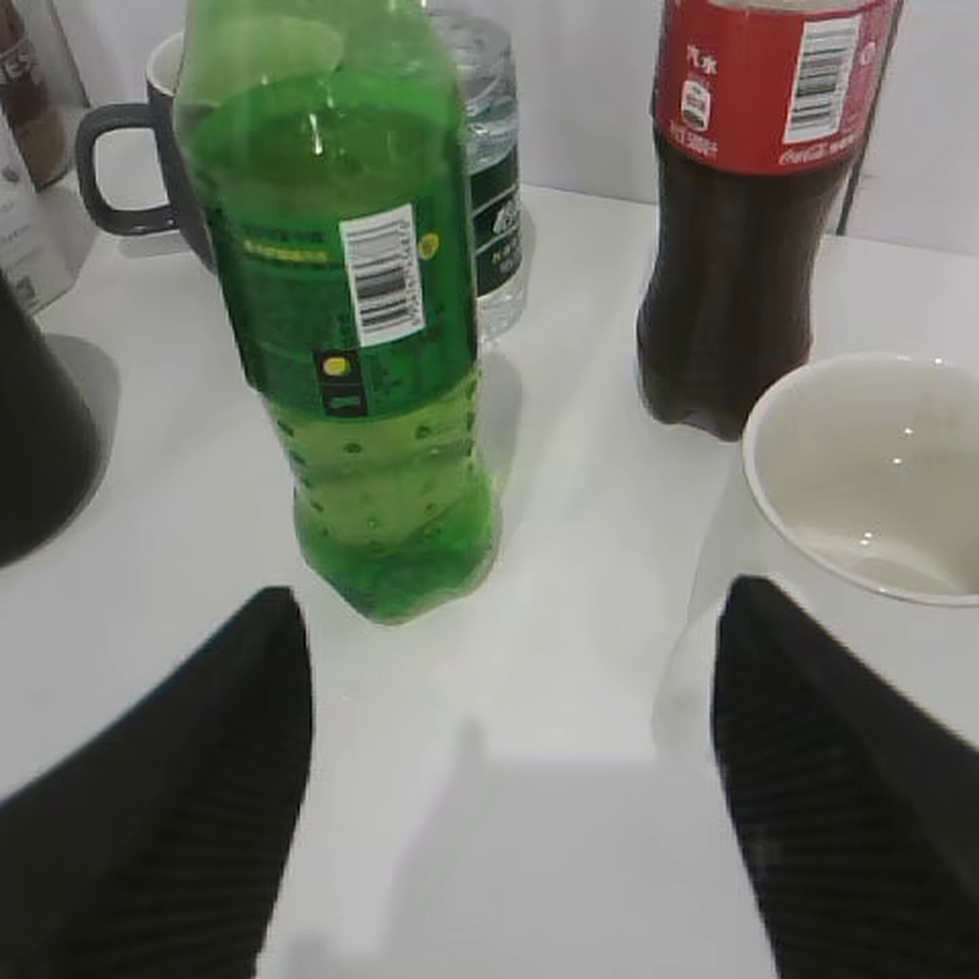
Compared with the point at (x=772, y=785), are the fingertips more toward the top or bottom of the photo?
top

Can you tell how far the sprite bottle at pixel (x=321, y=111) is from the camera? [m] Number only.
0.191

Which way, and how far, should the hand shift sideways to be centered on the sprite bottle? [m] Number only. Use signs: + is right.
-0.035

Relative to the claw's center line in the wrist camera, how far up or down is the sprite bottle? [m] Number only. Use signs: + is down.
-0.053

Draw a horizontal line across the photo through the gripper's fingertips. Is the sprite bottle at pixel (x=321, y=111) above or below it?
above

